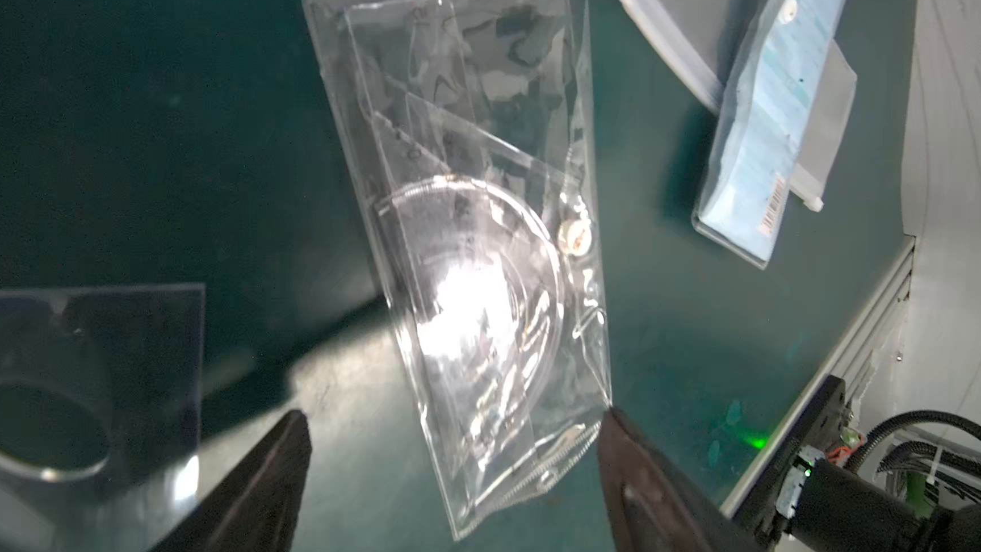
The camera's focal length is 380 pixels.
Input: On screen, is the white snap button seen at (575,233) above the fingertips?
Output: Yes.
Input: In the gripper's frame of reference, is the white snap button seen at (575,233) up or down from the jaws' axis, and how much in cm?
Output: Nudge it 1.7 cm up.
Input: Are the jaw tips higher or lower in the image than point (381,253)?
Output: The jaw tips are lower in the image.
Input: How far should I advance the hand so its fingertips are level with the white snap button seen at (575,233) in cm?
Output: The white snap button seen at (575,233) is 6.8 cm ahead.
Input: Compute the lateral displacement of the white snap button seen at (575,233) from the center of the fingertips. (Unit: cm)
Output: That's 4.9 cm right.
